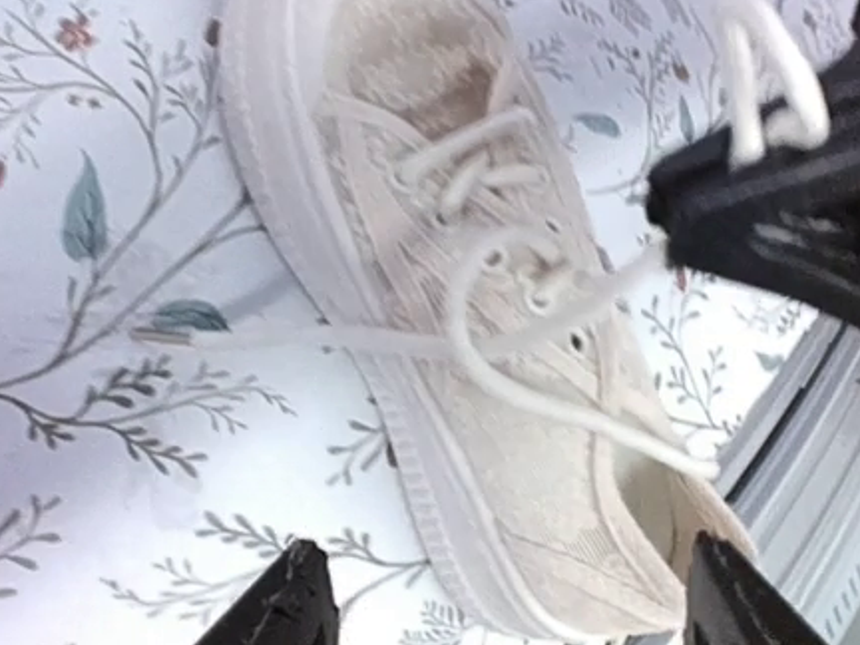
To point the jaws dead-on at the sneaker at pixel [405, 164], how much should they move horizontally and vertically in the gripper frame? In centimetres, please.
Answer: It's 2.7 centimetres to the left and 2.8 centimetres up in the gripper's frame.
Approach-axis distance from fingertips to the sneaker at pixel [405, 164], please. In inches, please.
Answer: That'd be 3.9 inches.
